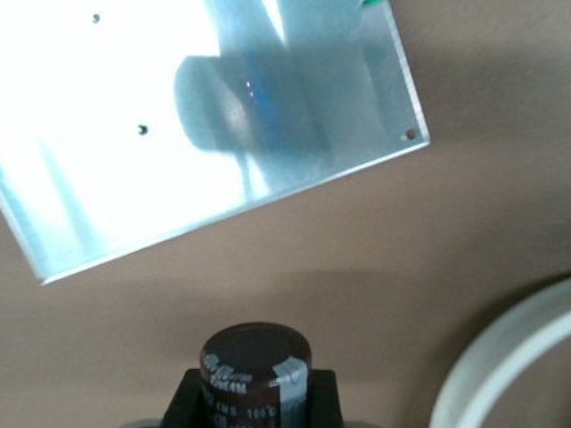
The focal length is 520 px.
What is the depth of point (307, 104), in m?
0.153
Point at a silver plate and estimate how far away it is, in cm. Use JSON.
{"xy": [156, 63], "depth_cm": 14.9}
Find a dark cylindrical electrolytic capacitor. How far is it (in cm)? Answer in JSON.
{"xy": [255, 364], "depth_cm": 13.5}
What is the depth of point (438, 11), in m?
0.183
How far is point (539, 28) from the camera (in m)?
0.184
